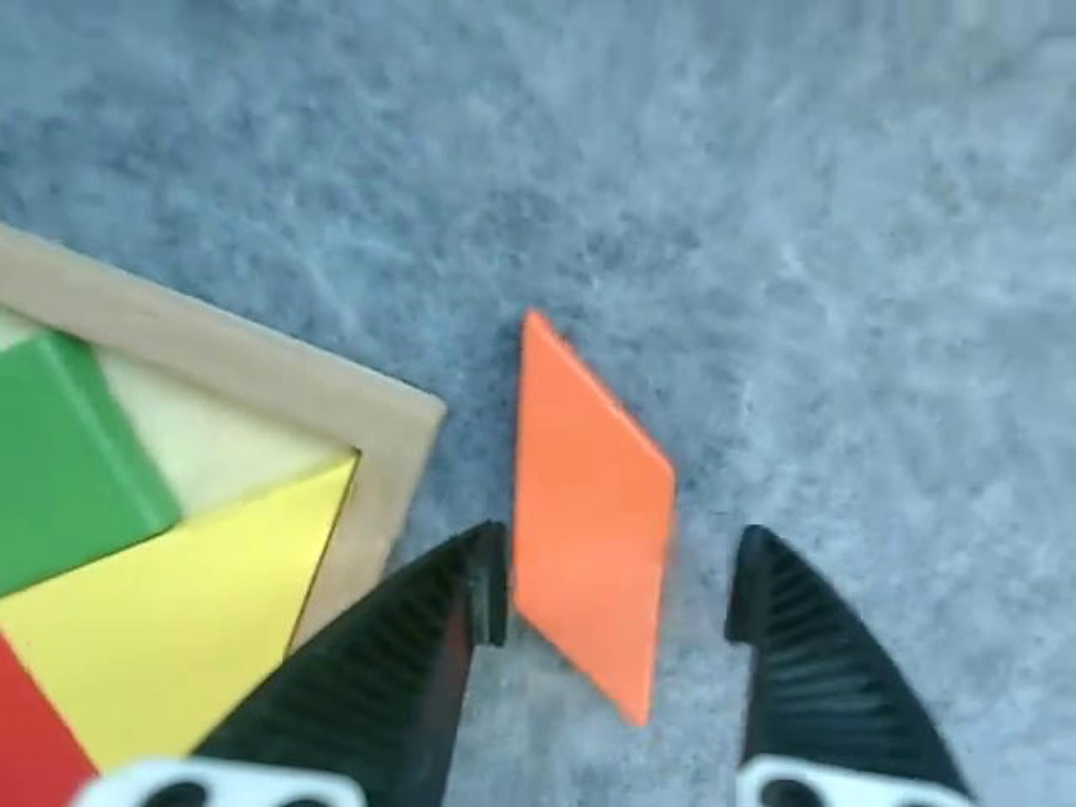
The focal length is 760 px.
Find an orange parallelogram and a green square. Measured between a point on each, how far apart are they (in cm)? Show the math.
Orange parallelogram: pixel (596, 483), depth ≈ 12.2 cm
Green square: pixel (84, 495), depth ≈ 12.2 cm
Gap in the image plane ≈ 8.2 cm
Depth gap = 12.2 - 12.2 = 0.0 cm
Total distance = √(gap in the image plane² + depth gap²) = √(8.2² + 0.0²) = 8.2 cm
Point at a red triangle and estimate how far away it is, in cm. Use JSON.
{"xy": [46, 765], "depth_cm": 13.7}
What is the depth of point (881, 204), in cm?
11.8
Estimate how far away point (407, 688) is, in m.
0.088
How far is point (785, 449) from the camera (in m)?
0.129
